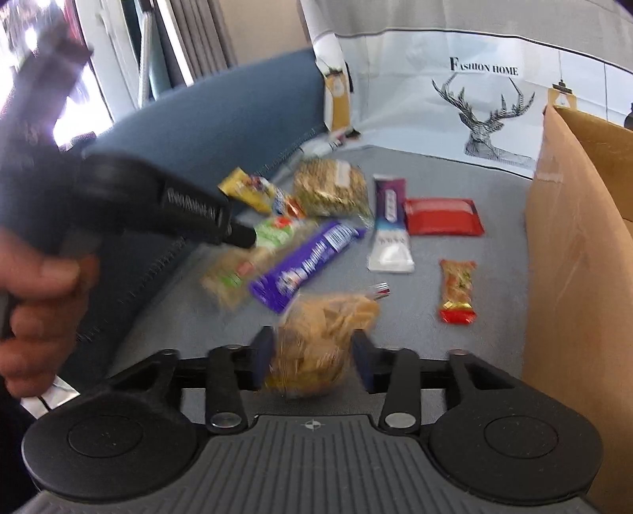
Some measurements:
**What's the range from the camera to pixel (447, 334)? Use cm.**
19.6 cm

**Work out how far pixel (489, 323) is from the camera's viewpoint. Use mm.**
193 mm

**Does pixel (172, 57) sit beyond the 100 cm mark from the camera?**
no

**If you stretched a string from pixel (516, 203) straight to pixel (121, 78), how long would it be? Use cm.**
110.9 cm

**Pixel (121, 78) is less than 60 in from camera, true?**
yes

